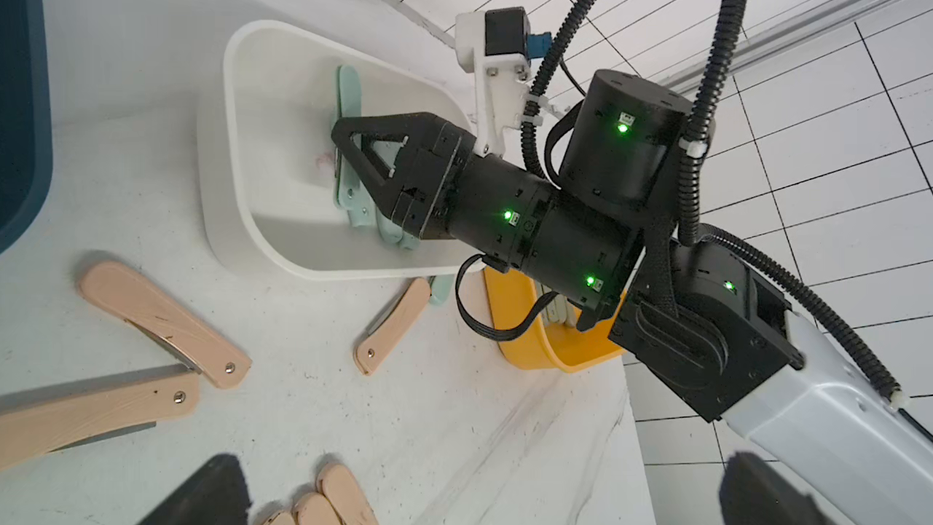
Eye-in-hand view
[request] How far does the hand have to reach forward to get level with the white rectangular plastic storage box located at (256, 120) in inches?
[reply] 11.0 in
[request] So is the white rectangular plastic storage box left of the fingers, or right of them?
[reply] left
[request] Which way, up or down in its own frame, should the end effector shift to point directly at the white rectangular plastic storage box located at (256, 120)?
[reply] down
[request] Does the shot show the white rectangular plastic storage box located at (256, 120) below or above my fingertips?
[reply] above
